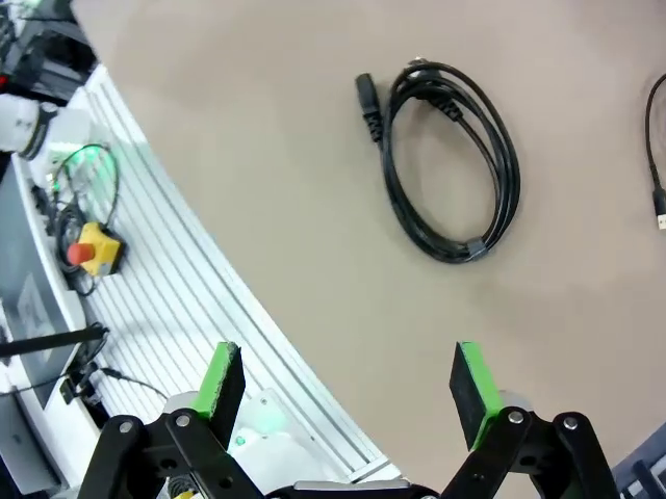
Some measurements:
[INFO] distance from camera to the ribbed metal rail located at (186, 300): 589 mm.
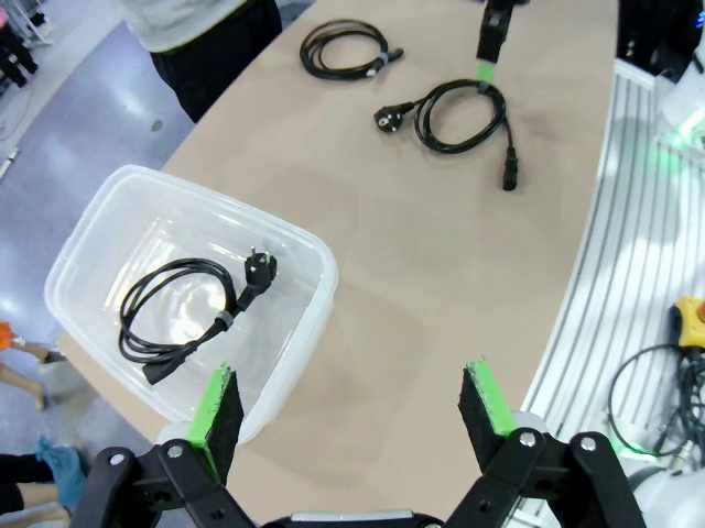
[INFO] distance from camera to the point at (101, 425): 1354 mm.
